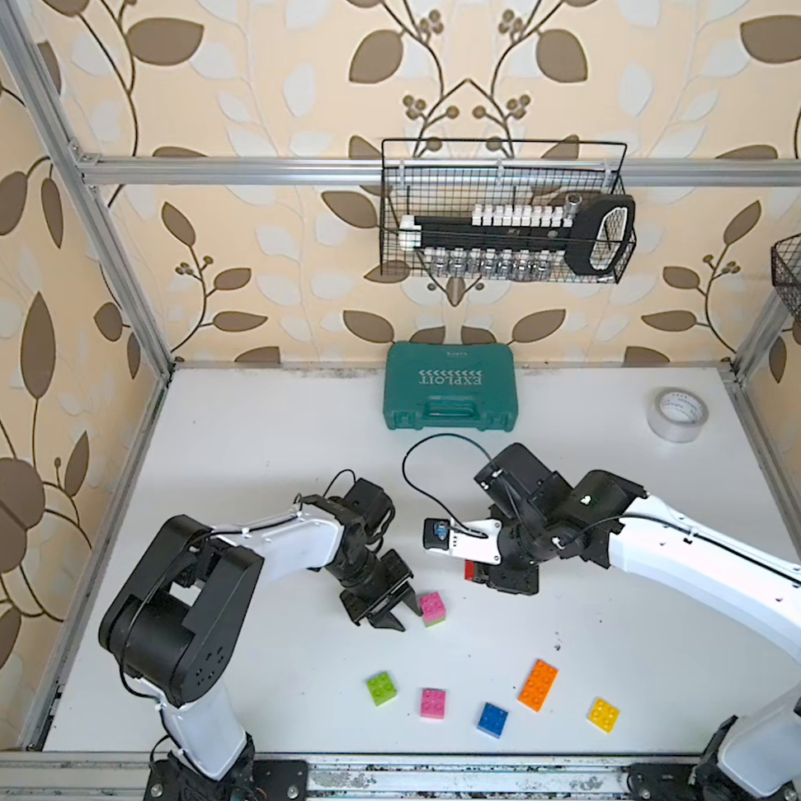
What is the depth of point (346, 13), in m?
0.784
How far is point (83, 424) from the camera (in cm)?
99.7
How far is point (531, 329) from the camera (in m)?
1.195
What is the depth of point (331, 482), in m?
0.823
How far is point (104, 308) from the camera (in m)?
1.061
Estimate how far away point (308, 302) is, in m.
1.142
